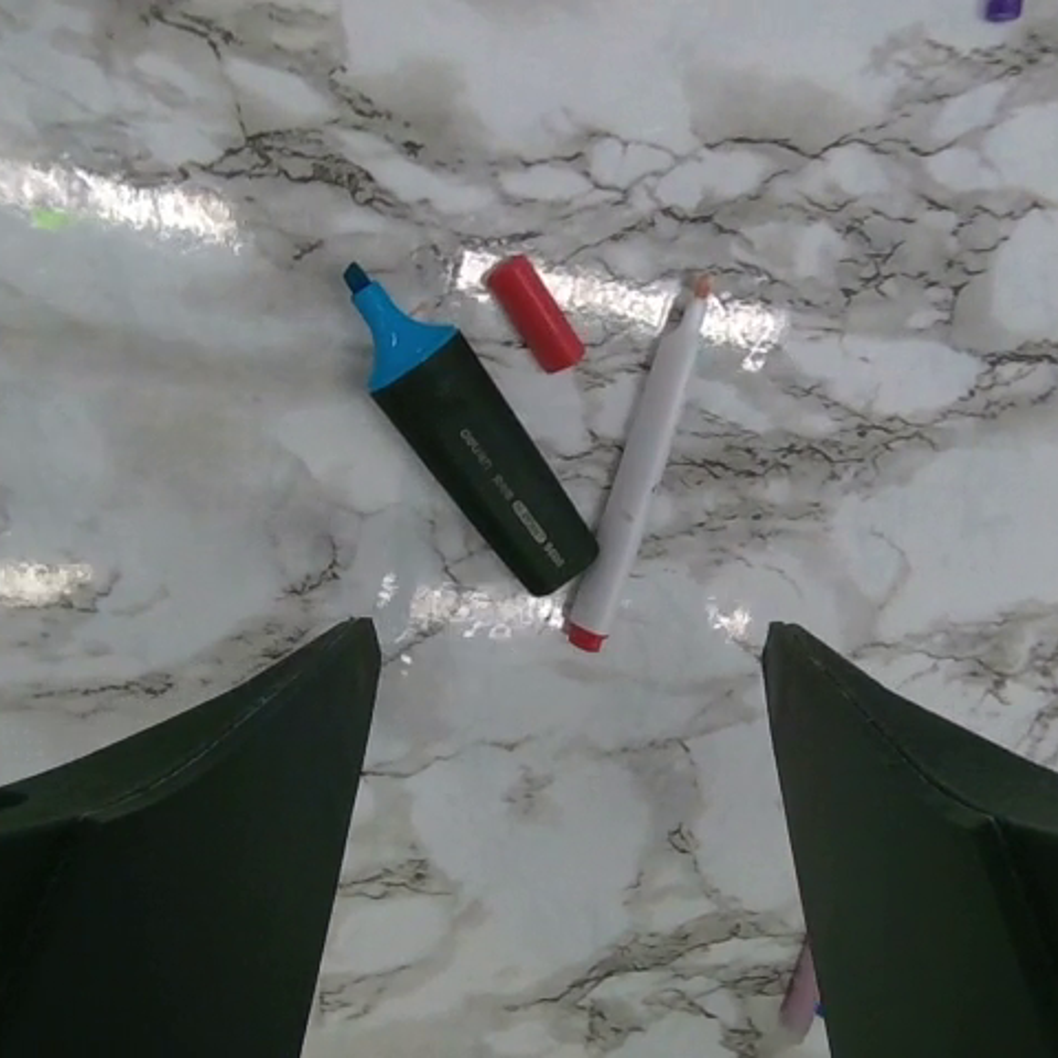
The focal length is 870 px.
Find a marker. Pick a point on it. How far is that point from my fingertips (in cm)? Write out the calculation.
Where the fingertips would meet: pixel (570, 648), depth: about 14.9 cm
Marker: pixel (662, 397), depth: about 24.4 cm
Forward = object depth - fingertip depth = 24.4 - 14.9 = 9.5 cm
Right of the fingertips: about 2.2 cm
Down from the fingertips: about -5.9 cm
Straight-line distance = sqrt(forward^2 + right^2 + down^2) = sqrt(9.5^2 + 2.2^2 + (-5.9)^2) = 11.4 cm
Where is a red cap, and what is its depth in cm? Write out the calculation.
Position in the image: (516, 285)
Edge pixels: (500, 262), (570, 366)
Size in pixels = sqrt((570 - 500)^2 + (366 - 262)^2) = 125 px
Physical size: about 3.2 cm
Depth = focal length * physical size / size in pixels = 870 * 3.2 / 125 = 22.3 cm
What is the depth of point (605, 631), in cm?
25.1
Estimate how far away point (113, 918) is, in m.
0.071
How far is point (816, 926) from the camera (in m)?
0.117
